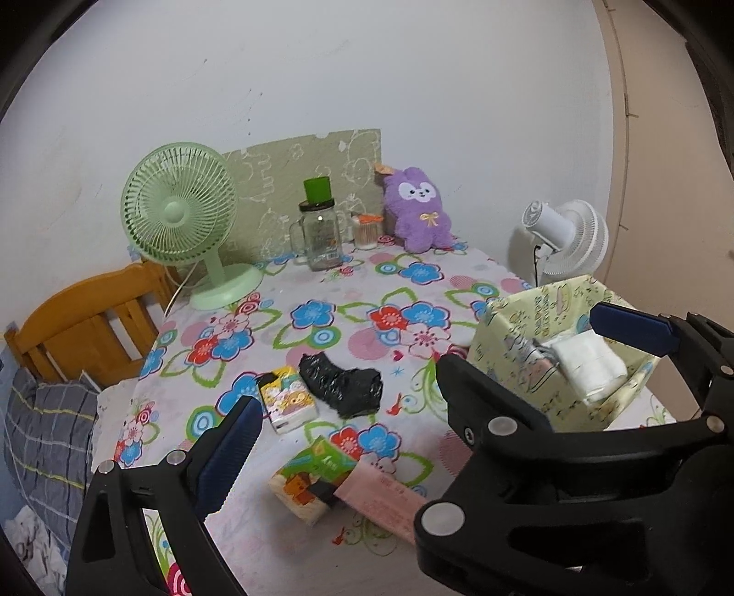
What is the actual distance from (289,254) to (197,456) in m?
0.648

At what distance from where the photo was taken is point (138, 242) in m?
0.348

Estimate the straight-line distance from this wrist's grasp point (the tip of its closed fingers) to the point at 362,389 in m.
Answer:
0.133

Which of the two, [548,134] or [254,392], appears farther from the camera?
[548,134]

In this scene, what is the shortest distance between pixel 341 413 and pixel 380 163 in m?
0.585

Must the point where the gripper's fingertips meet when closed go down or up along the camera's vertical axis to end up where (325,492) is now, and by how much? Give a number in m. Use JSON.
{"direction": "down", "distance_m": 0.105}

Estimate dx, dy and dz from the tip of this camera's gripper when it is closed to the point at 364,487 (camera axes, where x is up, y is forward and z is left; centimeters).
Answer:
(-9.9, 6.8, 0.4)

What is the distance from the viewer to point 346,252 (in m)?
0.640

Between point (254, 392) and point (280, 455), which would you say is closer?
point (280, 455)

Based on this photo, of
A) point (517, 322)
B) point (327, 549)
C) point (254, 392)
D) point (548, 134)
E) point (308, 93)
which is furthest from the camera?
point (548, 134)

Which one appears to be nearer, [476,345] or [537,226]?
[476,345]

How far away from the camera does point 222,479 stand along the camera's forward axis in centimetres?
7.4

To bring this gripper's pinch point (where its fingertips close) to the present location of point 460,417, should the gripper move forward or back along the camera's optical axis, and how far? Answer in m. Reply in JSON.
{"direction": "back", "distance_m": 0.055}

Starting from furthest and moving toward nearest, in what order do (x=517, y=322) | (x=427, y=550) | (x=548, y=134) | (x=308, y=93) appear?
(x=548, y=134) → (x=308, y=93) → (x=517, y=322) → (x=427, y=550)

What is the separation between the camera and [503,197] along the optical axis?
749 mm

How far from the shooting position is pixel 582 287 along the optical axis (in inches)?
11.51

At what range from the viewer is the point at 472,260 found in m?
0.562

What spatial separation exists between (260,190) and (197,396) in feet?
1.549

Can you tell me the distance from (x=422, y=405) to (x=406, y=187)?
49.4 centimetres

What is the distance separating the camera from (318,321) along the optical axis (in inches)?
16.88

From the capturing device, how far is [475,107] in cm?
56.9

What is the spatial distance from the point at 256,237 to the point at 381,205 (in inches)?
12.65

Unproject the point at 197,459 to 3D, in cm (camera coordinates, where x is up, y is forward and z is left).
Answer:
(-4.4, 6.9, 5.4)

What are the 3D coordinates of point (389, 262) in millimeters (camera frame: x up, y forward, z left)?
(118, 573, -40)

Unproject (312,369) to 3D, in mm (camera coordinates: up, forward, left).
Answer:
(-54, 303, 63)

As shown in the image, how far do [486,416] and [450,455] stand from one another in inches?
7.92

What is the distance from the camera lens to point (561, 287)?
278mm
